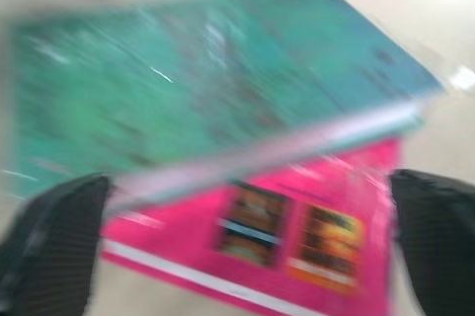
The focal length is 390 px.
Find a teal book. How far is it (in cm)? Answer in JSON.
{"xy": [126, 91], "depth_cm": 22.0}
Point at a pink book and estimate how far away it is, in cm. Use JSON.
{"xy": [287, 244], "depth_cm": 19.8}
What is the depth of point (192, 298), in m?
0.196
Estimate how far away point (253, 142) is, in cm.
19.8
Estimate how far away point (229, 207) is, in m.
0.205
